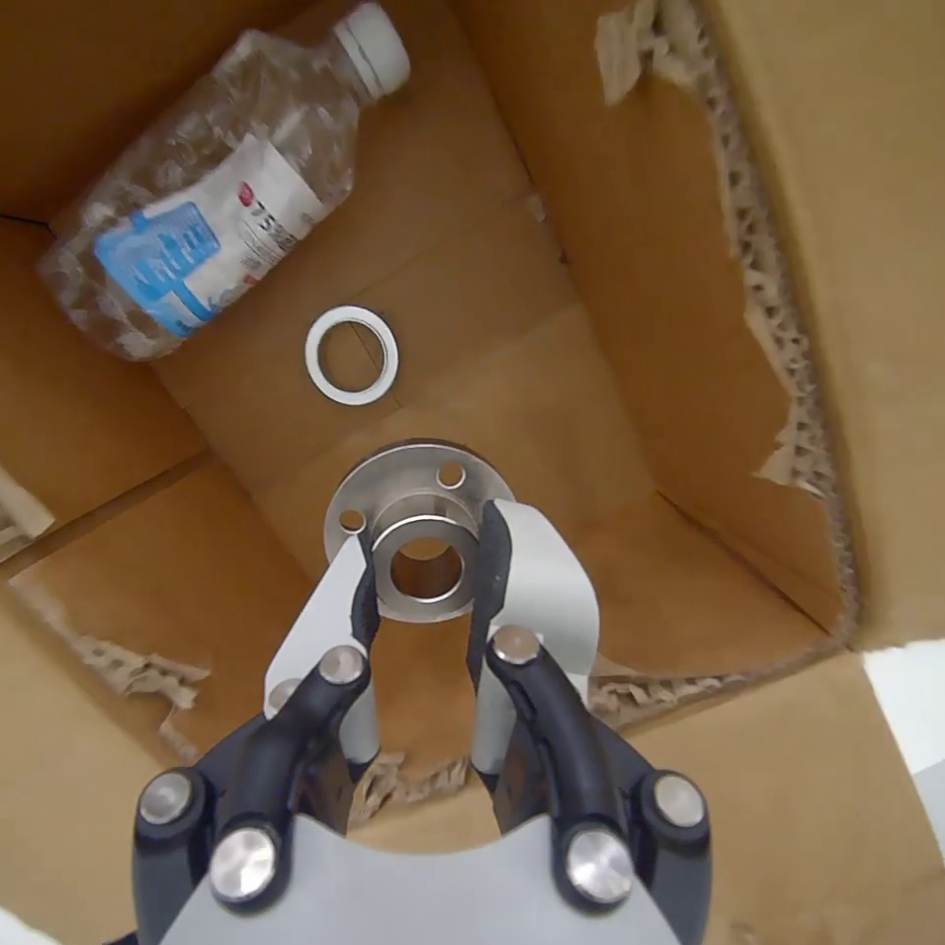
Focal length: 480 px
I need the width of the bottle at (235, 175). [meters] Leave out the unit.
0.08
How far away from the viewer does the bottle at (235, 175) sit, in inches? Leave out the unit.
7
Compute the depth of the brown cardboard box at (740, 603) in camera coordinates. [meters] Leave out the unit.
0.17
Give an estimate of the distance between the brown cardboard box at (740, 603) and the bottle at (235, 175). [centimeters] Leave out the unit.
26
